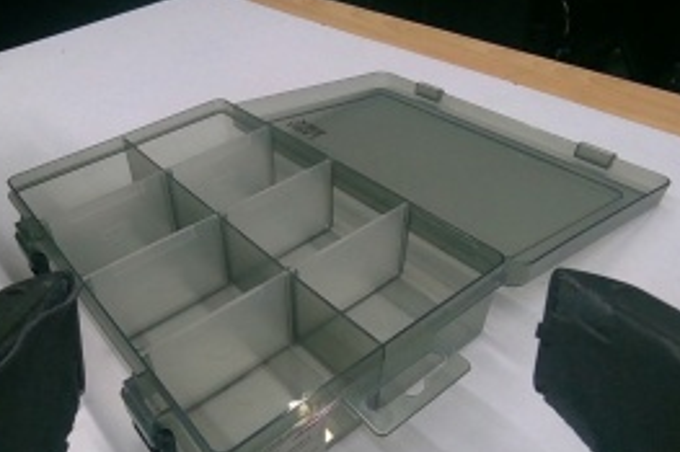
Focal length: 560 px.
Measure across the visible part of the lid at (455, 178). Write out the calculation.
Actual size ≈ 22.9 cm
Endpoints: (247, 103), (602, 232)
Apparent size = √((602 - 247)² + (232 - 103)²) = 378 px
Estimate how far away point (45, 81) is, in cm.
47.9
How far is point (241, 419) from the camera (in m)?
0.211
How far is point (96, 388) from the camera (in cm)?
23.0
